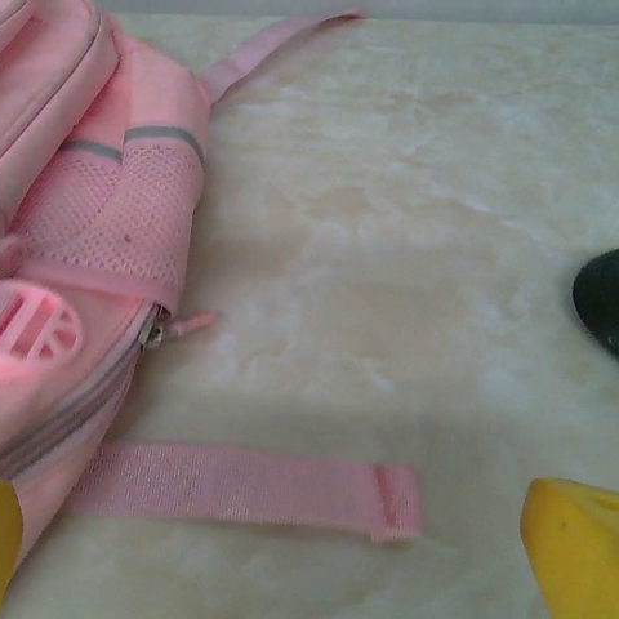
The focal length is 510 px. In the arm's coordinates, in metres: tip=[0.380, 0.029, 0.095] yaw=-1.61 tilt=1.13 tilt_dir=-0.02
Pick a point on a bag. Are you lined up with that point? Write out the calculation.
Bag: pixel (32, 142)
Where the gripper would land if lowered straight down: (279, 595)
Error right in the picture ~ -0.096 m
Error up in the picture ~ 0.151 m
Picture right, in the arm's axes = (cos(yaw), sin(yaw)) = (cos(-1.61), sin(-1.61)) = (-0.039, -0.999)
Picture up, in the arm's axes = (-sin(yaw), cos(yaw)) = (0.999, -0.039)
Move = error right * picture right + error up * picture up = -0.096 * (-0.039, -0.999) + 0.151 * (0.999, -0.039) = (0.155, 0.090) m
New position = tip + move = (0.380, 0.029) + (0.155, 0.090) = (0.535, 0.119) m
Distance to move = sqrt(0.155**2 + 0.090**2) = 0.179 m
Lined up (within 0.02 m)? 0.179 >= 0.02, so no
